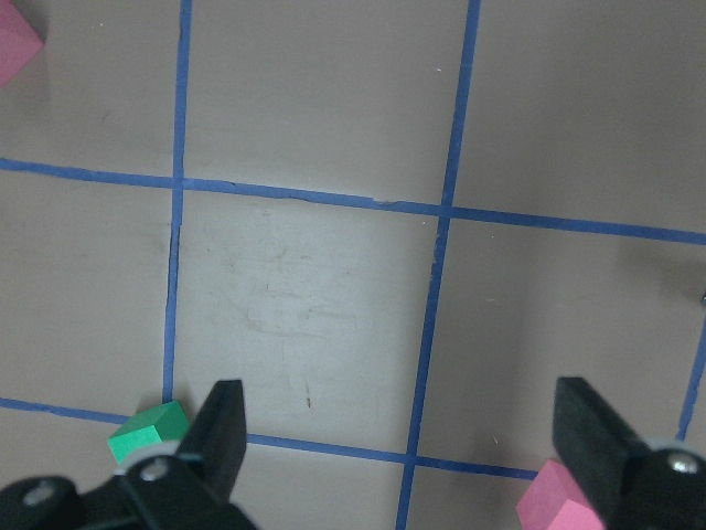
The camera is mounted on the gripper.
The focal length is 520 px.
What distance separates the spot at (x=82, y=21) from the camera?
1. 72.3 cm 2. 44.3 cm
2. 44.3 cm
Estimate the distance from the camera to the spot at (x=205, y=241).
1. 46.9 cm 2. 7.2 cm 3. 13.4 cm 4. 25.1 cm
1. 46.9 cm
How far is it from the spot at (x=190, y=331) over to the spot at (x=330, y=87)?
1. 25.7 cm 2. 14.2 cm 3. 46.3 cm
1. 25.7 cm
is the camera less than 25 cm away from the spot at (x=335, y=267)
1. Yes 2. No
2. No
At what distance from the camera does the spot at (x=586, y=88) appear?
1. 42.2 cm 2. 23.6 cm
1. 42.2 cm
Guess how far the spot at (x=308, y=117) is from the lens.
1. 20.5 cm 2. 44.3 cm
2. 44.3 cm
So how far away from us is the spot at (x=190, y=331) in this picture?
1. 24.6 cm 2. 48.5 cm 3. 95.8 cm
2. 48.5 cm
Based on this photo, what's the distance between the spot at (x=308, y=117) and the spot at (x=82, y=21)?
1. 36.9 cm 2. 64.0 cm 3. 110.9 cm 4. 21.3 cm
4. 21.3 cm
